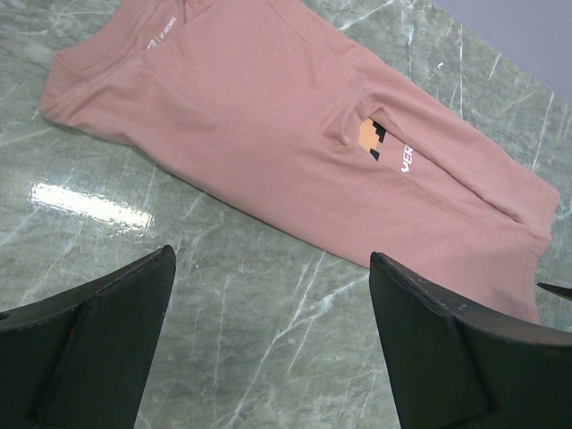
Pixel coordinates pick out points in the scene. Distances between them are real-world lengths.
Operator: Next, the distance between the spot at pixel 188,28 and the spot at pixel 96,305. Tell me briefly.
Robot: About 0.317 metres apart.
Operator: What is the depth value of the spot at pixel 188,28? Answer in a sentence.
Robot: It's about 0.329 metres away.
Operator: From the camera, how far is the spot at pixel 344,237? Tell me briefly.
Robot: Around 0.379 metres.
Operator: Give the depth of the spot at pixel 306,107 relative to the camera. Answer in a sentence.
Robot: That's 0.369 metres.
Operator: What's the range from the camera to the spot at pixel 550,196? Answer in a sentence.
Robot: The depth is 0.546 metres.
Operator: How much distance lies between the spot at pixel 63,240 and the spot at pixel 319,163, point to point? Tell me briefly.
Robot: About 0.243 metres apart.
